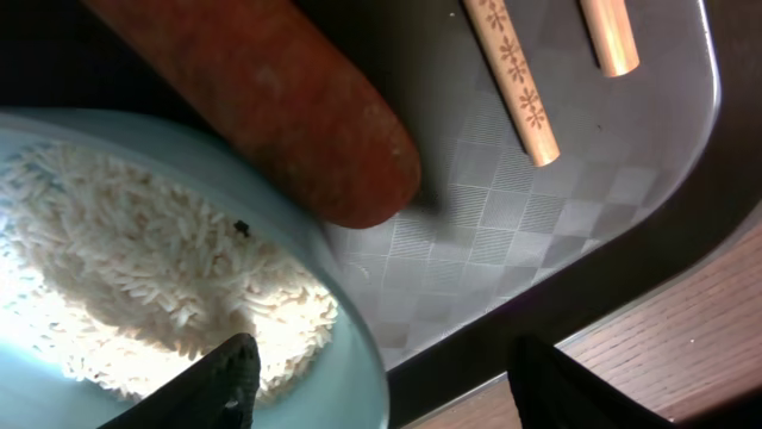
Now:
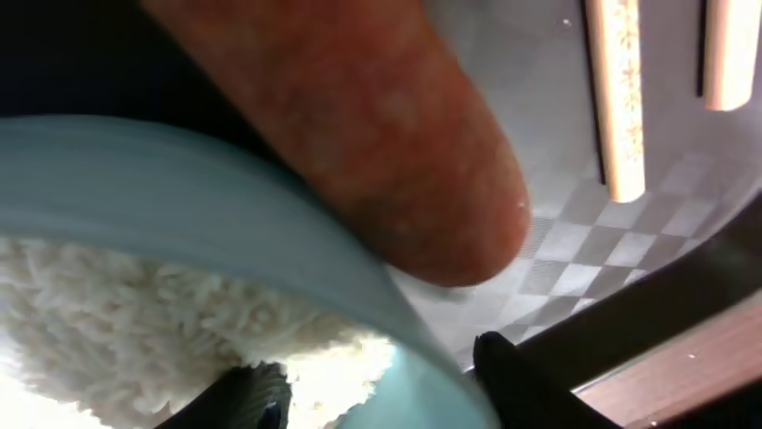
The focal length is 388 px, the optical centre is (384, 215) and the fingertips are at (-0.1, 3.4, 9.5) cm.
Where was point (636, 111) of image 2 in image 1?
[527, 82]
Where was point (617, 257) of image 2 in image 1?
[565, 227]
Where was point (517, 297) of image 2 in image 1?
[471, 265]
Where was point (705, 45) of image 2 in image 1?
[587, 22]
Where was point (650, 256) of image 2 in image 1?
[601, 226]
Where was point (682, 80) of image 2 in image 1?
[580, 57]
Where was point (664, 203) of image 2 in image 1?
[598, 171]
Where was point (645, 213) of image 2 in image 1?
[581, 182]
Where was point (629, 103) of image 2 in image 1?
[516, 75]
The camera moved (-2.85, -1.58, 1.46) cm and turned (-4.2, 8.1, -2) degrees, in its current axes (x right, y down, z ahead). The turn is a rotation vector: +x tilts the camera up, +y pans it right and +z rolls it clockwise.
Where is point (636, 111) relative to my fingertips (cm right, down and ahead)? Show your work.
In image 1: (527, 82)
Lens distortion: small
With the camera's turn undone = (527, 82) rotated by (4.2, -8.1, 2) degrees = (475, 60)
Shift in x = 475 - 636 = -161 px
Pixels from centre = 475 - 384 = 91 px
Depth = (focal length · move right - pixels from centre · move ahead) / shift = (388 · (-2.85) - 91 · 1.46) / (-161) = (-1105.8 - 132.86) / (-161) = -1238.66 / (-161) = 7.7 cm
Right of the camera = (x - centre x) · depth / focal length = (636 - 384) · 7.7 / 388 = 5.0 cm
Down from the camera = (y - centre y) · depth / focal length = (111 - 215) · 7.7 / 388 = -2.1 cm
From the fingertips = (right, down, depth) - fingertips = (5.0, -2.1, 7.7) - (-0.1, 3.4, 9.5) = (5.1, -5.5, -1.8) cm
Is that point where the fingertips would close? no
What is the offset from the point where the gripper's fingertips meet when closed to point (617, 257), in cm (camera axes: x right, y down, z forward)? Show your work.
In image 1: (565, 227)
Lens distortion: small
With the camera's turn undone = (565, 227) rotated by (4.2, -8.1, 2) degrees = (502, 204)
Shift in x = 502 - 617 = -115 px
Pixels from centre = 502 - 384 = 118 px
Depth = (focal length · move right - pixels from centre · move ahead) / shift = (388 · (-2.85) - 118 · 1.46) / (-115) = (-1105.8 - 172.28) / (-115) = -1278.08 / (-115) = 11.1 cm
Right of the camera = (x - centre x) · depth / focal length = (617 - 384) · 11.1 / 388 = 6.7 cm
Down from the camera = (y - centre y) · depth / focal length = (257 - 215) · 11.1 / 388 = 1.2 cm
From the fingertips = (right, down, depth) - fingertips = (6.7, 1.2, 11.1) - (-0.1, 3.4, 9.5) = (6.8, -2.2, 1.6) cm
Is that point where the fingertips would close? no
